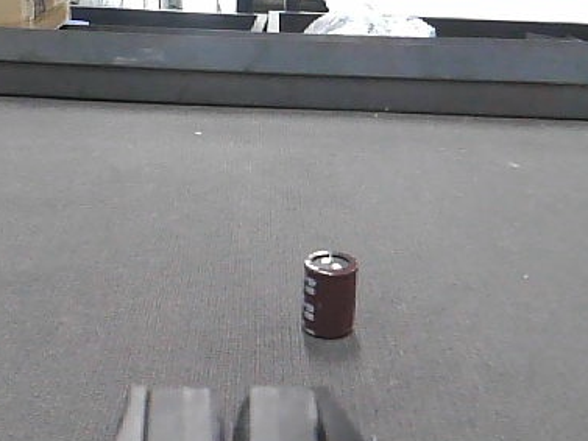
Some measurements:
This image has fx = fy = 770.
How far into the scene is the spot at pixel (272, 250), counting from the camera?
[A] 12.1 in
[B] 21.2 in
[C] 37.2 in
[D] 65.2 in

[B] 21.2 in

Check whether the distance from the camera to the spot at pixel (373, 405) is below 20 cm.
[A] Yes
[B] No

[B] No

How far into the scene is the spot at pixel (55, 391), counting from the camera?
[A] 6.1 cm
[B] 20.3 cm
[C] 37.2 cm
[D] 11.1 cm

[C] 37.2 cm

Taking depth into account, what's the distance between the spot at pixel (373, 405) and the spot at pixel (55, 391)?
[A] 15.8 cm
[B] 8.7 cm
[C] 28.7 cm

[A] 15.8 cm

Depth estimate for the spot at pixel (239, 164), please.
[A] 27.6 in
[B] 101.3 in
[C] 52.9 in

[A] 27.6 in

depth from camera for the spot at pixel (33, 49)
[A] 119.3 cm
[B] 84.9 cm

[B] 84.9 cm

